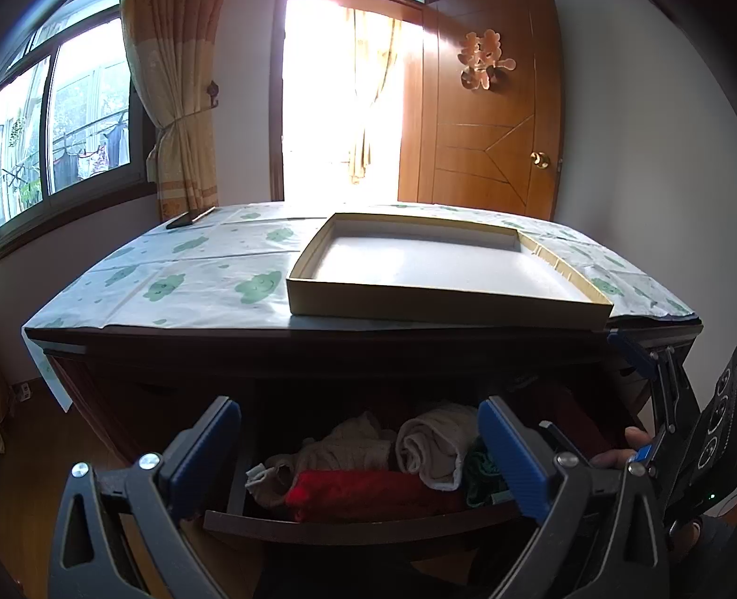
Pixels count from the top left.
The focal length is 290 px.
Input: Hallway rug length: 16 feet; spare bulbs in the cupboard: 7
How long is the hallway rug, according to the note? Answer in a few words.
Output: 16 feet
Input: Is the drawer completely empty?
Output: No, there are several pieces of fabric in it.
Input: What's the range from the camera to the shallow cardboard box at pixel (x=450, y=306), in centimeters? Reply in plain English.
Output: The shallow cardboard box at pixel (x=450, y=306) appears at a camera distance of 20.8 centimetres.
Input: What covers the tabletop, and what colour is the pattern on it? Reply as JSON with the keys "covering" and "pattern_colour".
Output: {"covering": "tablecloth", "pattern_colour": "green"}
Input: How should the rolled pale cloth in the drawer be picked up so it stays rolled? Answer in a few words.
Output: Grip it gently around its sides.
